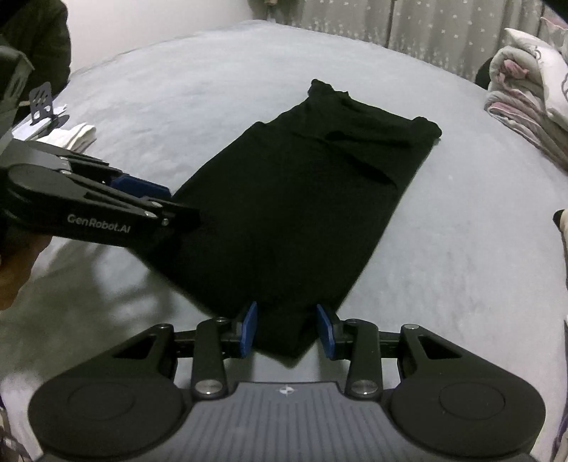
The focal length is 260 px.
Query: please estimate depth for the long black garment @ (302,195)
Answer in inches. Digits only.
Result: 8.4
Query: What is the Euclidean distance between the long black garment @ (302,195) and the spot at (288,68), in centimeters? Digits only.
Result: 47.7
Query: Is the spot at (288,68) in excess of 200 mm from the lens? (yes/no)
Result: yes
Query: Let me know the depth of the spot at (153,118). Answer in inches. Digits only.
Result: 13.1
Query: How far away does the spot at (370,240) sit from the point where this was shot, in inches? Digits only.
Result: 7.9
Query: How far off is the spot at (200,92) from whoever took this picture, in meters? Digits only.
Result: 0.397
